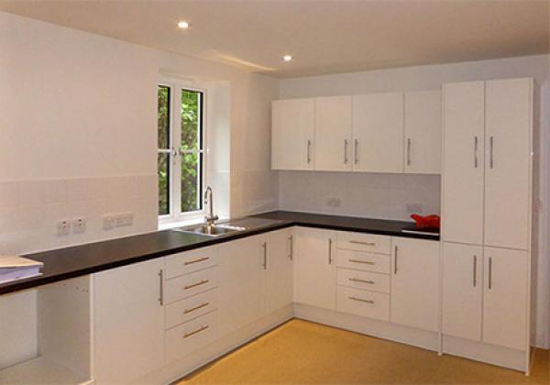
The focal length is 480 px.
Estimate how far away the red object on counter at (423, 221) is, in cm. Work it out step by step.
Endpoints: (410, 217), (440, 218)
True span ≈ 24.1 cm
Span in pixels = √((440 - 410)² + (218 - 217)²) = 30 px
Distance = focal length × true span / span in pixels = 480 × 24.1 / 30 = 385.6 cm
